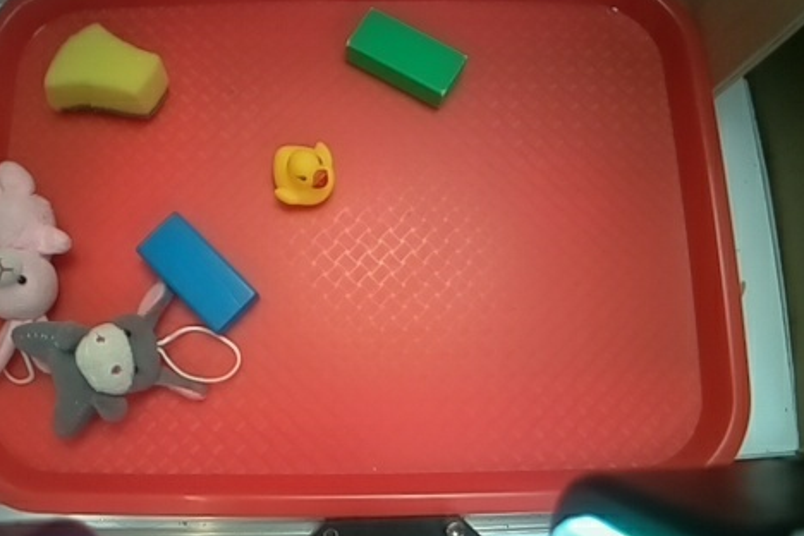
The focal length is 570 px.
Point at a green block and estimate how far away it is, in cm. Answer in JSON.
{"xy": [406, 59], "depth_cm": 29.3}
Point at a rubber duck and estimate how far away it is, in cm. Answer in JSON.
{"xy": [304, 170], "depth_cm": 27.9}
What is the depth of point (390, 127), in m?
0.301
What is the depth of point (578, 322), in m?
0.288
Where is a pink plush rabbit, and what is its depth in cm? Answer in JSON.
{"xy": [7, 244], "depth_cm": 26.2}
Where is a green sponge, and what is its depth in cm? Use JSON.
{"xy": [105, 73], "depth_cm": 27.9}
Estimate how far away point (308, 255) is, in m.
0.291
